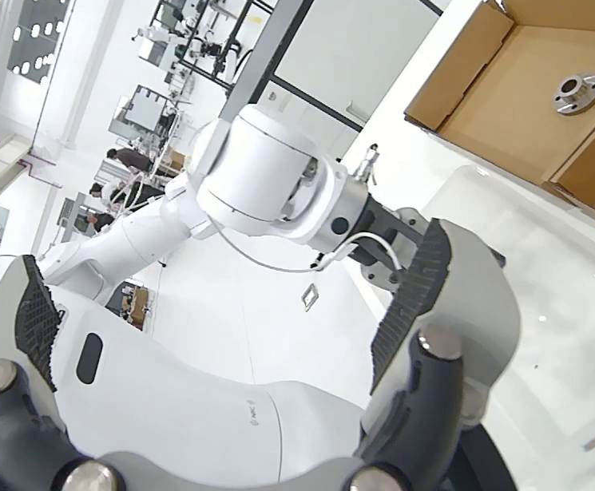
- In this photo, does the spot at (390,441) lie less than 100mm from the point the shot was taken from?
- yep
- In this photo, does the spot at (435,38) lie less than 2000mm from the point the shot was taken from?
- yep
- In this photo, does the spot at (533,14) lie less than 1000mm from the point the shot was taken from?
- yep
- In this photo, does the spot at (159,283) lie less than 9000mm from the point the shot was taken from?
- yep
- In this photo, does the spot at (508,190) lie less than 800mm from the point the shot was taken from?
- yep
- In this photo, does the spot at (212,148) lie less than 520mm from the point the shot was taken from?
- yep
